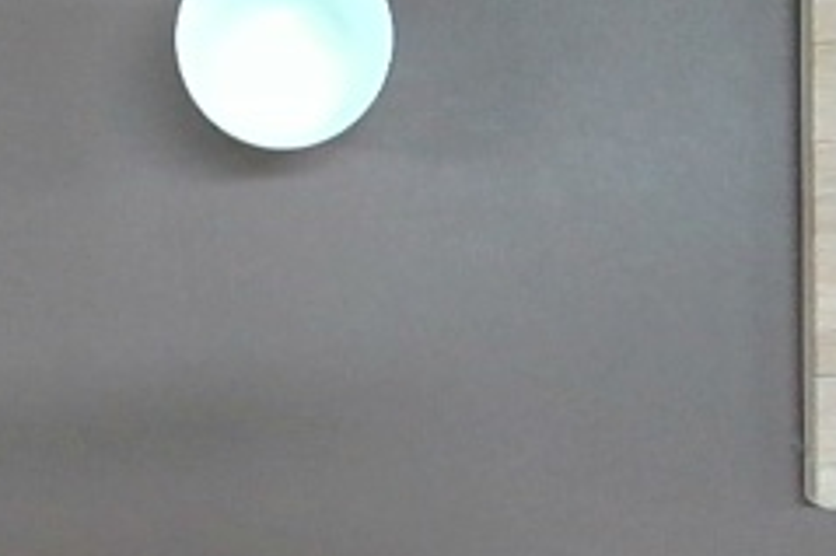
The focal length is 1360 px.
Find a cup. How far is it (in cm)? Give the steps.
Location: (281, 15)
Opposite edges: (176, 38), (390, 38)
Apparent size = 390 − 176 = 214 px
Actual size ≈ 7.7 cm
Distance from the camera = focal length × actual size / apparent size = 1360 × 7.7 / 214 = 48.9 cm
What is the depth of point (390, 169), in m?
0.562
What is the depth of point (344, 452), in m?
0.579
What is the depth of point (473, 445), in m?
0.576
